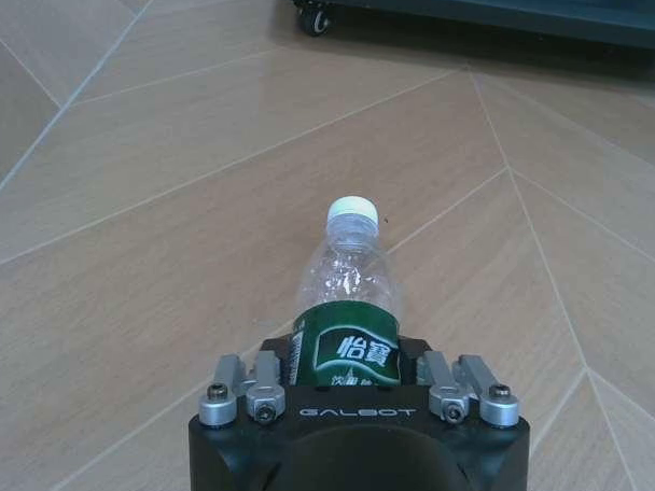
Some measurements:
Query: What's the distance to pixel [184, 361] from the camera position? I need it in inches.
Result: approx. 9 inches
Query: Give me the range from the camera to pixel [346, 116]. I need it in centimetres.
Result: approx. 41 centimetres
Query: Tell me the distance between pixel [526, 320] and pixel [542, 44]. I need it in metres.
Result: approx. 0.50 metres
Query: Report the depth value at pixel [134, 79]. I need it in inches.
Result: approx. 16 inches
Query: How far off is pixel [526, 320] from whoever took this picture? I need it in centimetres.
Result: approx. 28 centimetres
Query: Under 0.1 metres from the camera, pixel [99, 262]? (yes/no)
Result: no
